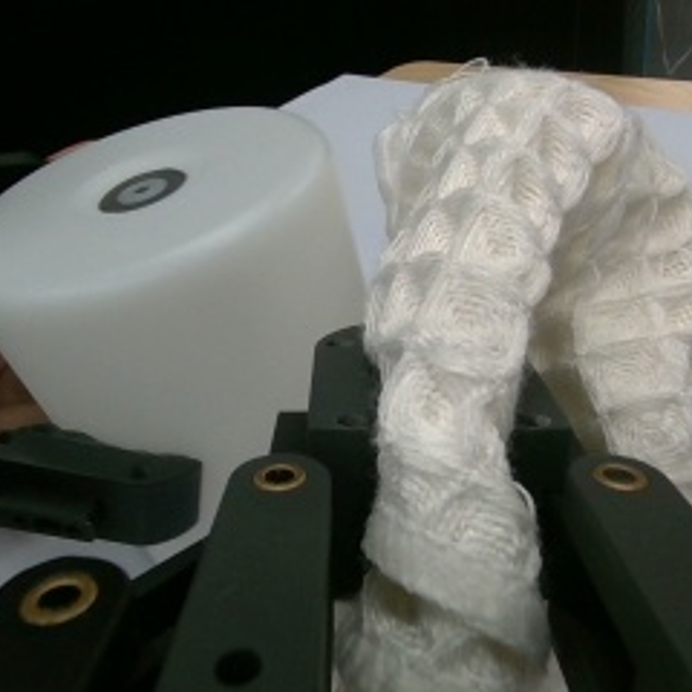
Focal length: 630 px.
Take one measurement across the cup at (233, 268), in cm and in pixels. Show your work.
True size: about 7.5 cm
Edges: (45, 406), (339, 192)
Size in the image = sqrt((339 - 45)^2 + (406 - 192)^2) = 364 px
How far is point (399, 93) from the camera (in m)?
0.50
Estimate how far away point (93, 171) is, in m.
0.14
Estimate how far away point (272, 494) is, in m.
0.07
